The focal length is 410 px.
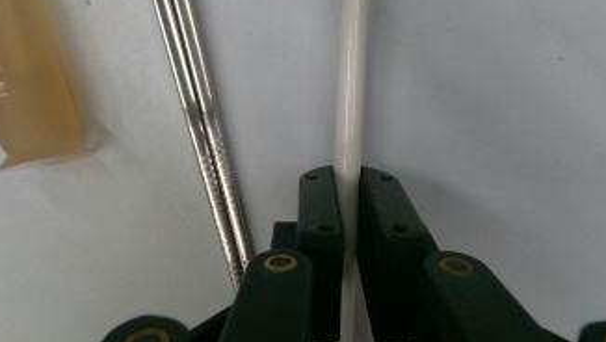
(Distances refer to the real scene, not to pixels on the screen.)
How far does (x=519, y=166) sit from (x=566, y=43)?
0.035 m

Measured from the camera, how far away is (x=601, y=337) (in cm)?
5.5

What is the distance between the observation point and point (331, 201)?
8.2cm

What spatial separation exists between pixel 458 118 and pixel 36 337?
137 millimetres

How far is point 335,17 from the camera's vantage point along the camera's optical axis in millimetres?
107

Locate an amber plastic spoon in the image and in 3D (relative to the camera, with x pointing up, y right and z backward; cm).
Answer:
(13, 56), at (2.8, -6.9, -9.7)

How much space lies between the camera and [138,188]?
0.113 m

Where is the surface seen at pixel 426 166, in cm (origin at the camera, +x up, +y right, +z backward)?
(0.1, 3.4, -11.1)

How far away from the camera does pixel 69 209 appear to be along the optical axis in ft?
0.375

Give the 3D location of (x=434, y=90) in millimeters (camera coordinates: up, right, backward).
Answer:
(22, 35, -109)

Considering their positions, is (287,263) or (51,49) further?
(51,49)

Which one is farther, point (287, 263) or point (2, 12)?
point (2, 12)

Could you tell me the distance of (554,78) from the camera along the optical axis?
108 millimetres

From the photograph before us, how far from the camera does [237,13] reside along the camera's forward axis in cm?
10.8

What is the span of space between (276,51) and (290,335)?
7.8 centimetres

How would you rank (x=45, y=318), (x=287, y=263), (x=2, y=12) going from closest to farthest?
(x=287, y=263) < (x=2, y=12) < (x=45, y=318)

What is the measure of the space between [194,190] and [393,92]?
0.061m

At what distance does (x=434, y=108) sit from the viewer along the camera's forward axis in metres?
0.109

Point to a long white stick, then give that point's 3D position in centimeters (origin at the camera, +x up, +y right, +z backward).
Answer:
(350, 77), at (2.5, 1.3, -10.8)
